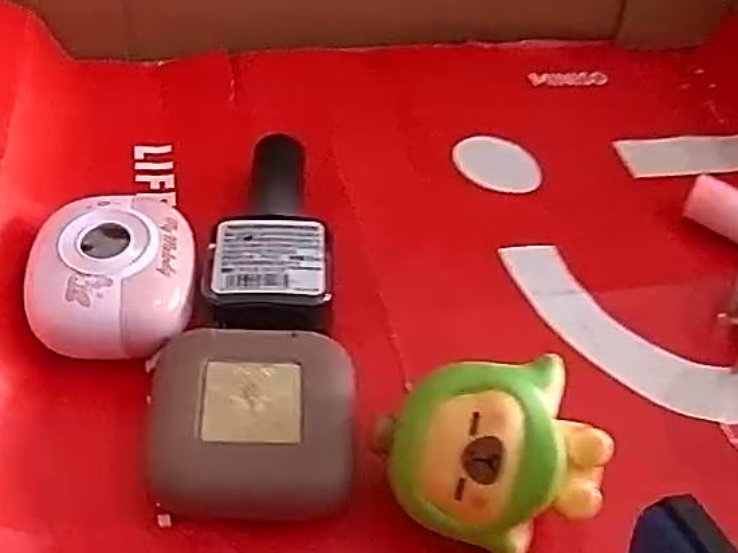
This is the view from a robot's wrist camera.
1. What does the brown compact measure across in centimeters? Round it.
5 cm
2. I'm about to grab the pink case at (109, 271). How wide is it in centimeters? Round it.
5 cm
